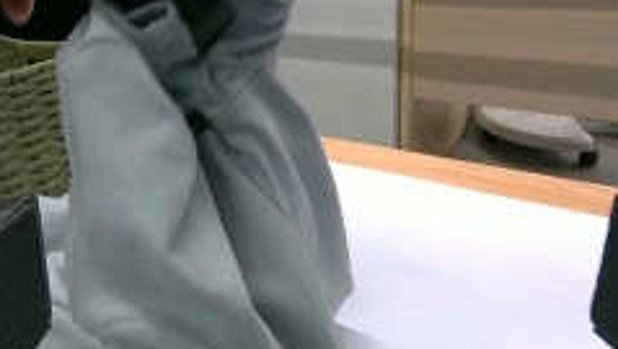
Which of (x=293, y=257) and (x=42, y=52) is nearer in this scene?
(x=293, y=257)

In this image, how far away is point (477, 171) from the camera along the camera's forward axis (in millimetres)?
546

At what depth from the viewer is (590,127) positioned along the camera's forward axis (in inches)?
82.73

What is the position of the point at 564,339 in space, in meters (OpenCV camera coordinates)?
(0.136, 0.088, 0.309)

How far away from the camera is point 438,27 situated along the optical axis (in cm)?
148.8

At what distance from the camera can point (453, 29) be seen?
4.829ft

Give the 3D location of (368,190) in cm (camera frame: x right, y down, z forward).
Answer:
(4.9, 1.3, 47.6)

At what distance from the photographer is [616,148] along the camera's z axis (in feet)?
6.428

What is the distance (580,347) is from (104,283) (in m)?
0.251

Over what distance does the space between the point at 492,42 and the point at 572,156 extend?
0.656 m

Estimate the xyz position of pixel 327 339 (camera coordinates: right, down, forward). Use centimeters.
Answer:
(0.6, 6.2, 21.2)

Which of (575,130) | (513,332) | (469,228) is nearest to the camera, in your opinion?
(513,332)

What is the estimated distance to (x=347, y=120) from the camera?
1.701m

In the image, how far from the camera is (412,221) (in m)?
0.426

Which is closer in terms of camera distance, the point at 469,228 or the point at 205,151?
the point at 205,151

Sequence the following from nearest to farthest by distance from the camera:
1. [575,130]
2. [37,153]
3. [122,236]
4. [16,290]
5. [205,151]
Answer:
[16,290]
[122,236]
[205,151]
[37,153]
[575,130]

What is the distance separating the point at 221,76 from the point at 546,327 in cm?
23.2

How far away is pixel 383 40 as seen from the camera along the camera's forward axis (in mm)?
1543

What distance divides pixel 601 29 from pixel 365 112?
621 mm

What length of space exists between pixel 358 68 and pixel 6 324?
5.181 feet

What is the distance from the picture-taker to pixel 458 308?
0.334 m

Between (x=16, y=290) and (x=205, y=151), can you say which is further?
(x=205, y=151)

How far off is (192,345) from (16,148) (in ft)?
1.141
